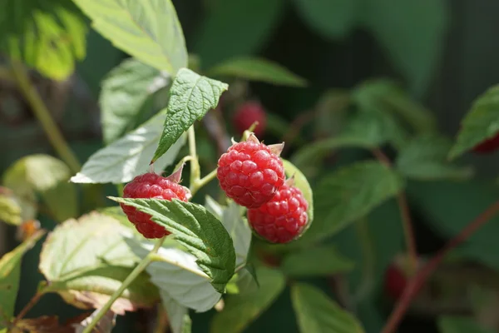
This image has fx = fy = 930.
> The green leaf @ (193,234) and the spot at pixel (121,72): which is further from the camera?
The spot at pixel (121,72)
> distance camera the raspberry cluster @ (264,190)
0.265 m
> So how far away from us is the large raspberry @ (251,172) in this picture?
0.260 m
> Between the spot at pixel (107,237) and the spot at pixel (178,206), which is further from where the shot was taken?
The spot at pixel (107,237)
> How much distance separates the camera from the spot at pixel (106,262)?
0.302 m
